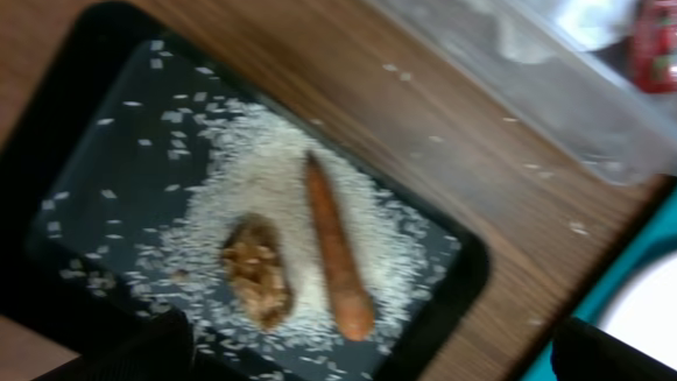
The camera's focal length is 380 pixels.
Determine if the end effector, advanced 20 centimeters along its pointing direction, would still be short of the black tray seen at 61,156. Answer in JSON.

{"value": false}

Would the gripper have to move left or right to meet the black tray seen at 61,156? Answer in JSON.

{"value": "left"}

